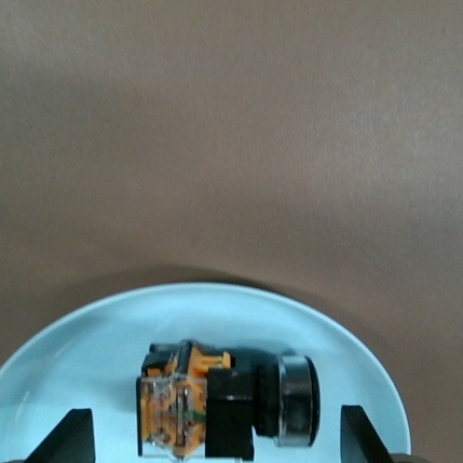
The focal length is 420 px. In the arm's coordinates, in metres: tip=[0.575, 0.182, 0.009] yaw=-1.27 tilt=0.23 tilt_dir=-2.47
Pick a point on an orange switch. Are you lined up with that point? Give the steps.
Orange switch: at (222, 408)
Going straight down, the gripper lands at: (220, 415)
Error right in the picture: about 0.001 m
Error up in the picture: about 0.012 m
Picture right, in the arm's axes = (cos(yaw), sin(yaw)) = (cos(-1.27), sin(-1.27)) = (0.296, -0.955)
Picture up, in the arm's axes = (-sin(yaw), cos(yaw)) = (0.955, 0.296)
Move = error right * picture right + error up * picture up = 0.001 * (0.296, -0.955) + 0.012 * (0.955, 0.296) = (0.012, 0.003) m
Goal = tip + move = (0.575, 0.182) + (0.012, 0.003) = (0.587, 0.185) m
Distance to move = sqrt(0.012^2 + 0.003^2) = 0.012 m
Lined up (within 0.02 m)? 0.012 < 0.02, so yes
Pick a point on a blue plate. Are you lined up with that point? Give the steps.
Blue plate: at (60, 371)
Going straight down, the gripper lands at: (220, 415)
Error right in the picture: about -0.065 m
Error up in the picture: about 0.015 m
Picture right, in the arm's axes = (cos(yaw), sin(yaw)) = (cos(-1.27), sin(-1.27)) = (0.296, -0.955)
Picture up, in the arm's axes = (-sin(yaw), cos(yaw)) = (0.955, 0.296)
Move = error right * picture right + error up * picture up = -0.065 * (0.296, -0.955) + 0.015 * (0.955, 0.296) = (-0.005, 0.067) m
Goal = tip + move = (0.575, 0.182) + (-0.005, 0.067) = (0.570, 0.249) m
Distance to move = sqrt((-0.005)^2 + 0.067^2) = 0.067 m
Lined up (within 0.02 m)? 0.067 >= 0.02, so no
